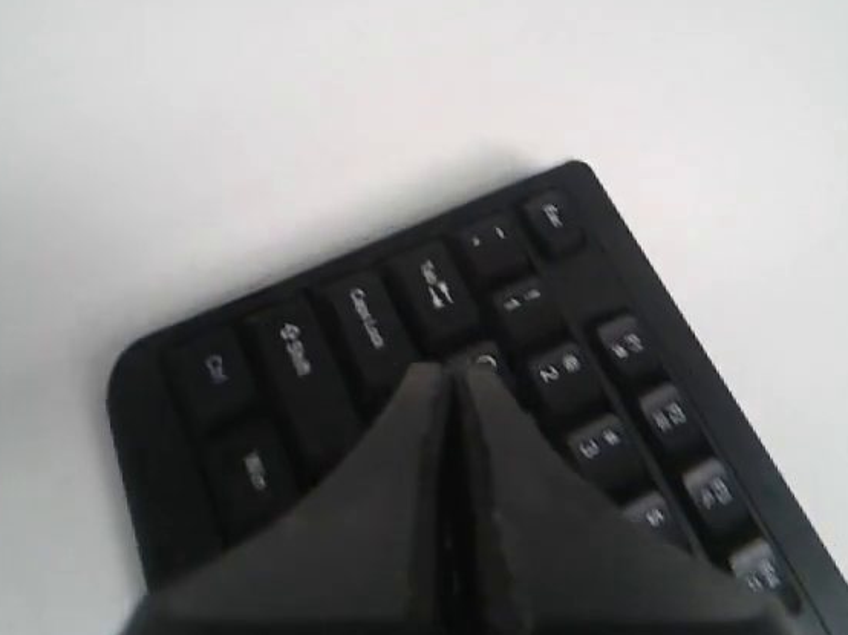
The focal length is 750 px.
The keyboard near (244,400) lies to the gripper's left.
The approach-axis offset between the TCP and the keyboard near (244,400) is 53 mm.
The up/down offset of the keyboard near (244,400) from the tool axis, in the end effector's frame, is 23 mm down.
